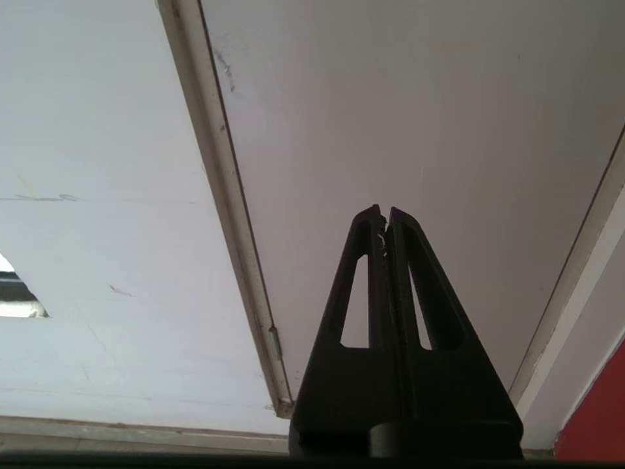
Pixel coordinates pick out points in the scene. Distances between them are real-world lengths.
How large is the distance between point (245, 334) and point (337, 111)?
48.1cm

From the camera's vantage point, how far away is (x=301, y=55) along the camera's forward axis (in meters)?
0.502

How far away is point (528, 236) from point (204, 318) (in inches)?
23.15

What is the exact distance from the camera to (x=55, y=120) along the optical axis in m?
0.573

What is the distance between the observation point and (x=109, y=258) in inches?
28.89

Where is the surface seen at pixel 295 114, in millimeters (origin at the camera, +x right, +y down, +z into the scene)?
(-20, -156, 550)

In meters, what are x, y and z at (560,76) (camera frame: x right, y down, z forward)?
(0.292, -0.187, 0.469)

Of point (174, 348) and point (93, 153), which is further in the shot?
point (174, 348)

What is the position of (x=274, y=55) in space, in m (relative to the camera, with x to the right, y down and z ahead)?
(-0.044, -0.214, 0.507)

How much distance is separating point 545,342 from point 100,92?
83.7 cm

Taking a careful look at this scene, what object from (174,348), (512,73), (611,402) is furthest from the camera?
(174,348)

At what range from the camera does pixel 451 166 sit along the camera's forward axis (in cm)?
56.4

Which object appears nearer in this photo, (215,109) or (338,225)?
(215,109)

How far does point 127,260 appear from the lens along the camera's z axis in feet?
2.404

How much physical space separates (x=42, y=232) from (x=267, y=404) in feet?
1.956

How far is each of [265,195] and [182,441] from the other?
2.786 ft

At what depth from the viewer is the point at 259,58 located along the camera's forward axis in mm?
513

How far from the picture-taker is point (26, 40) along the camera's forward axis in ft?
1.673

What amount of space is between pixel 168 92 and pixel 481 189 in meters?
0.431

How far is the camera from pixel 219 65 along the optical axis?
0.525 metres

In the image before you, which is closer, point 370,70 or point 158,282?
point 370,70

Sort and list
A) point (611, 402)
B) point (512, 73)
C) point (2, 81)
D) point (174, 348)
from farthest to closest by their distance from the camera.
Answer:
point (174, 348)
point (611, 402)
point (2, 81)
point (512, 73)

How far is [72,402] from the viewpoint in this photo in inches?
43.90
